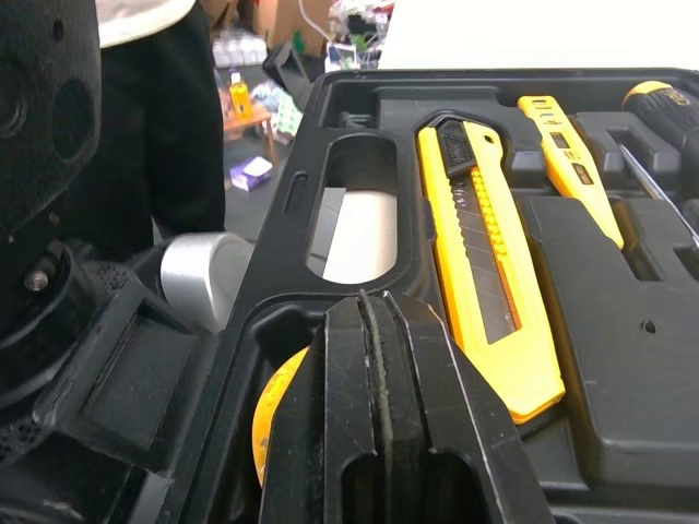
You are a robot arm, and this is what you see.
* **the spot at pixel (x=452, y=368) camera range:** 6.7 cm.
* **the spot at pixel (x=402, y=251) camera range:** 12.5 cm.
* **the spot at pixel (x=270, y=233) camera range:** 13.0 cm.
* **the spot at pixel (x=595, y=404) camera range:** 8.9 cm.
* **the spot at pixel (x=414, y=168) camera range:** 15.9 cm.
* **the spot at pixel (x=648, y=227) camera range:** 13.2 cm.
